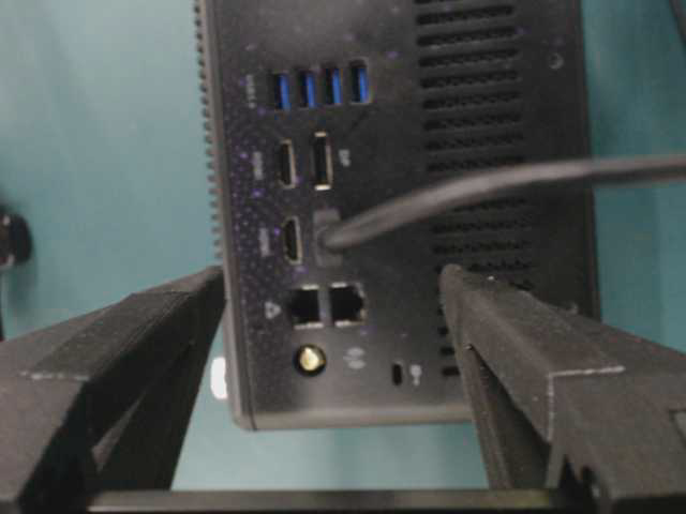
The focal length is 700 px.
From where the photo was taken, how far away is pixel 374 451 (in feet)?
1.351

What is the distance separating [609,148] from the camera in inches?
14.75

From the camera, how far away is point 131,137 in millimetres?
414

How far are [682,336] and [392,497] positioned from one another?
1.140 ft

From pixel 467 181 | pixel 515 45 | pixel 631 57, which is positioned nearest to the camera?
pixel 467 181

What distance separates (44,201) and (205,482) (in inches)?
7.81

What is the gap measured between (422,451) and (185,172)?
21.4cm

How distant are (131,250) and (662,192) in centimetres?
30.2

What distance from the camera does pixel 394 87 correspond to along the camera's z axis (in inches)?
8.03

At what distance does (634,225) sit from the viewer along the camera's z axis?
37.6 centimetres

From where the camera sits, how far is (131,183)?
16.36 inches

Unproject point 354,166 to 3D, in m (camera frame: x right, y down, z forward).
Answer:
(0.005, -0.030, 0.207)

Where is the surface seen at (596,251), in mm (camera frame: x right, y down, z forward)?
(75, -5, 204)

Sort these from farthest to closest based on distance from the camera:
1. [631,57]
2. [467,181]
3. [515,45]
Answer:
1. [631,57]
2. [515,45]
3. [467,181]

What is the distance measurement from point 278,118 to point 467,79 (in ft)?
0.186

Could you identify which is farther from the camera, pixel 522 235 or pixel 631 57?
pixel 631 57

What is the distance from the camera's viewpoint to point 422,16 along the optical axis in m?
0.202

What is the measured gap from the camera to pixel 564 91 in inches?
7.76

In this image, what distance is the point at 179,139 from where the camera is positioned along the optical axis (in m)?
0.409

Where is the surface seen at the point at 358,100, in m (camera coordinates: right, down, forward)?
(0.006, -0.050, 0.208)

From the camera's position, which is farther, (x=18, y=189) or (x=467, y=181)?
(x=18, y=189)

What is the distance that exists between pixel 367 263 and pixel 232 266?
42 mm
